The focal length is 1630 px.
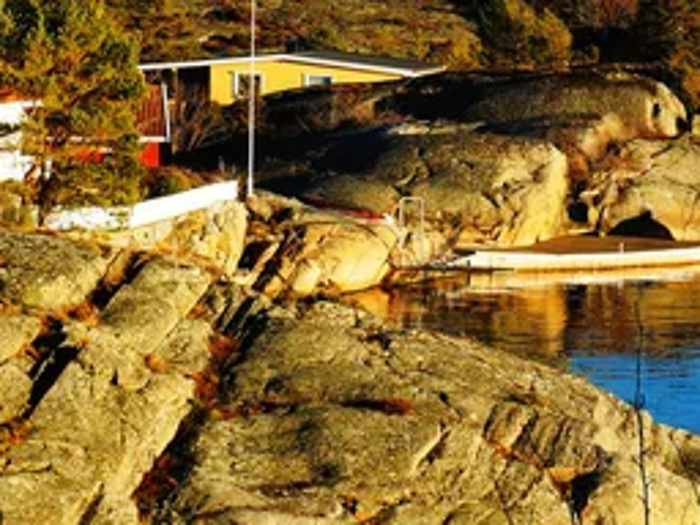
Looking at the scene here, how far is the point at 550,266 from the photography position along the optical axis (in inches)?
2832

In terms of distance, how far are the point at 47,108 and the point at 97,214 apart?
13.9 feet

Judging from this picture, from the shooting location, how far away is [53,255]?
117ft

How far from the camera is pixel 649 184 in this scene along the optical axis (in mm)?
78980

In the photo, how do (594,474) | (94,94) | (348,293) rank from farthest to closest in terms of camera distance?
(348,293), (94,94), (594,474)

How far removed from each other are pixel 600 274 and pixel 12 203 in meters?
29.5

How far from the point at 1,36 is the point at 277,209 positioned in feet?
61.5

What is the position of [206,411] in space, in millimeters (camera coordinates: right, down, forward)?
(-2789, 2903, 32215)

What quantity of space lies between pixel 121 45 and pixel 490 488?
94.7ft

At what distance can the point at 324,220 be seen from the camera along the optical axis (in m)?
68.8

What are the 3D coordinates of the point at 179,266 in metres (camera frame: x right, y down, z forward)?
(-3.86, 0.09, 37.33)

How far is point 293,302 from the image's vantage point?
37.8 metres

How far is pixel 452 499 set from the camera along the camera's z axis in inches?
1189

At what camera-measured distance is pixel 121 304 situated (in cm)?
3485

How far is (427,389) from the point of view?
33.6 metres

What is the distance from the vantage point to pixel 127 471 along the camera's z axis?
29.7 metres

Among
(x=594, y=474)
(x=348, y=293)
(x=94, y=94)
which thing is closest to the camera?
(x=594, y=474)

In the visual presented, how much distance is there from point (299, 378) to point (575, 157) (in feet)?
156

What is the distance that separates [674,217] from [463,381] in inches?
1816

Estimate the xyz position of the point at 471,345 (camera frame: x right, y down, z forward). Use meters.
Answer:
(2.81, 1.93, 37.73)

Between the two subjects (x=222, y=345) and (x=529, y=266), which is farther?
(x=529, y=266)

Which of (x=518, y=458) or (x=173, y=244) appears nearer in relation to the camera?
(x=518, y=458)

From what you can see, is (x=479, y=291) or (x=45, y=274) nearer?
(x=45, y=274)
